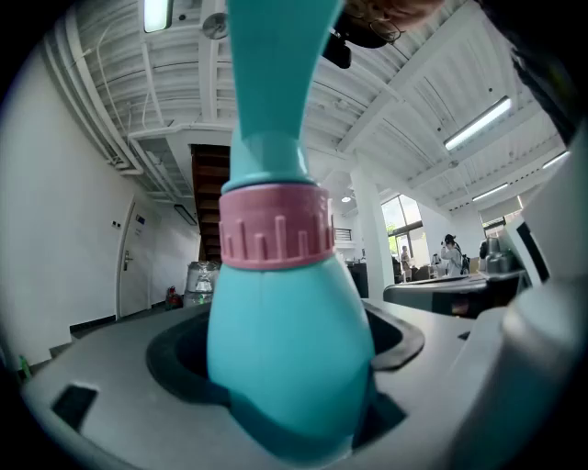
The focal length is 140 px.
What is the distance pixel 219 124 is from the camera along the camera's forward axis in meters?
1.114

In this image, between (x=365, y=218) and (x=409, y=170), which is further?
(x=409, y=170)

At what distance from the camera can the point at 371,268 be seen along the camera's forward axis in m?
1.510

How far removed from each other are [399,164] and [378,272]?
2021mm

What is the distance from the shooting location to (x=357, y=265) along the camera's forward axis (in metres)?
1.829

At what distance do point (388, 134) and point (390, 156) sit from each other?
1.601 feet

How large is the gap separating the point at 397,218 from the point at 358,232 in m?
1.997

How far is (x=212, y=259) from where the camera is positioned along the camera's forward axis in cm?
262.8

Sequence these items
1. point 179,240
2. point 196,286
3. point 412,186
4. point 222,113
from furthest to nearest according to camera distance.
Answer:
1. point 179,240
2. point 412,186
3. point 196,286
4. point 222,113

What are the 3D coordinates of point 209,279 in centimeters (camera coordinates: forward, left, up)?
(162.7, 112.8, -59.5)

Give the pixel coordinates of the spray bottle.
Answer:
(288, 367)

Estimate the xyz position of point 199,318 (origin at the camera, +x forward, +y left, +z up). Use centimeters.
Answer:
(5.6, 4.8, -4.2)

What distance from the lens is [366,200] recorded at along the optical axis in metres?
1.648

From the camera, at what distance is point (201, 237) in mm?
2246

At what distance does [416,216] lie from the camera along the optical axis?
4.796m

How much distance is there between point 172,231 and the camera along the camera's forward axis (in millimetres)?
2942

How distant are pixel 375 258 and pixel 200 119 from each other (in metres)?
2.492

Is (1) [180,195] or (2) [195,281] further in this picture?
(1) [180,195]
